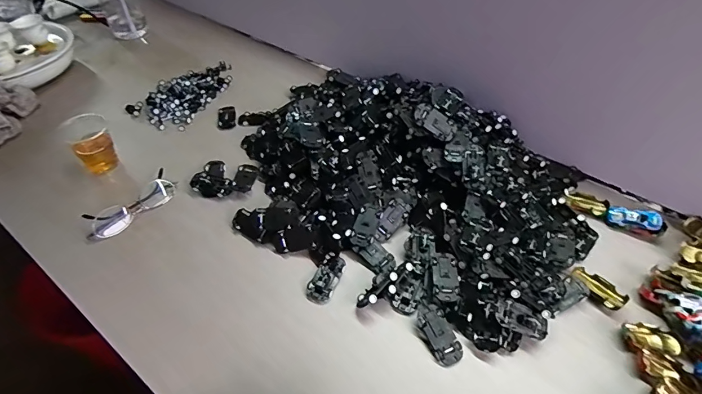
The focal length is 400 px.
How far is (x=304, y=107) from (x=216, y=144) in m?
0.164

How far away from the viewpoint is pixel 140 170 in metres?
0.622

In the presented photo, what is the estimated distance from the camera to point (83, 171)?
625mm

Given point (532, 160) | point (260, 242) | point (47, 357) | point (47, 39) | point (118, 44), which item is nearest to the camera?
point (260, 242)

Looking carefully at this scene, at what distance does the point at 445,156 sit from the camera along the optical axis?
0.550 metres

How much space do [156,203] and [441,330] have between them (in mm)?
440

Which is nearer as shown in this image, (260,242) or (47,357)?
(260,242)

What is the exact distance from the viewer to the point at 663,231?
52.5 centimetres

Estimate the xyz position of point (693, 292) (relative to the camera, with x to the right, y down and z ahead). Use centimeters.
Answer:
(39.7, 11.1, 46.2)

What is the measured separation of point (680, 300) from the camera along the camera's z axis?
0.449 m

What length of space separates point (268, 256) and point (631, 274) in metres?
0.463

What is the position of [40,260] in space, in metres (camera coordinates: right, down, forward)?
(-0.389, 0.080, 0.499)

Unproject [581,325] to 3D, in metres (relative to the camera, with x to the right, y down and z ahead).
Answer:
(0.263, 0.146, 0.454)

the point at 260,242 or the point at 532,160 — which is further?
the point at 532,160

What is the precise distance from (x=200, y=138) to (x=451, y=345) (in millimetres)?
517

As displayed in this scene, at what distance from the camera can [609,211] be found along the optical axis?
1.806 ft

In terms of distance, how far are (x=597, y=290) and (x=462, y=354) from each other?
7.46 inches

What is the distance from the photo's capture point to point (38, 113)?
0.702 meters

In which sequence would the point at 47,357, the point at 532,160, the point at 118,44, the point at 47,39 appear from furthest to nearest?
the point at 47,357, the point at 118,44, the point at 47,39, the point at 532,160

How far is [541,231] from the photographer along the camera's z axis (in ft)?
1.720

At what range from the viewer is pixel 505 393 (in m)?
0.409

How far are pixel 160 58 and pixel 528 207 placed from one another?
2.620 ft

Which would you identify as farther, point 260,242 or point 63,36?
point 63,36
